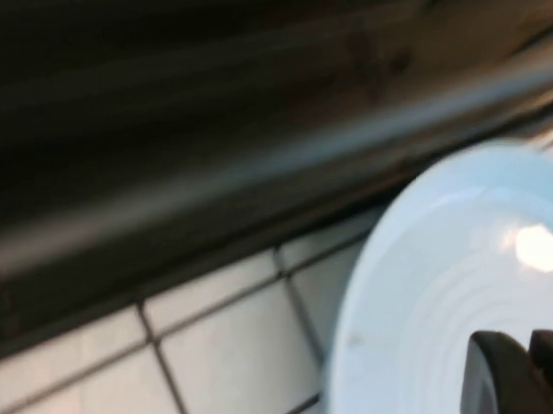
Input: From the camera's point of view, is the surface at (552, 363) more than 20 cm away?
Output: no
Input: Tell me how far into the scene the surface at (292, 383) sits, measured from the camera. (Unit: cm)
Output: Along the camera's viewing axis, the surface at (292, 383) is 24.9 cm out.
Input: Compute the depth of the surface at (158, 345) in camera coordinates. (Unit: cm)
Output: The distance between the camera and the surface at (158, 345) comes out to 22.8 cm.
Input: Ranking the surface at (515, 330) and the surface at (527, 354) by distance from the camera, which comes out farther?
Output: Given the surface at (515, 330) and the surface at (527, 354), the farther one from the lens is the surface at (515, 330).
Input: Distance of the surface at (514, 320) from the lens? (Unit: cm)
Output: The depth of the surface at (514, 320) is 31.4 cm.
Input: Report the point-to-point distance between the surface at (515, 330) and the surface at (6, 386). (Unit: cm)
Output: The Euclidean distance from the surface at (515, 330) to the surface at (6, 386) measures 24.0 cm.
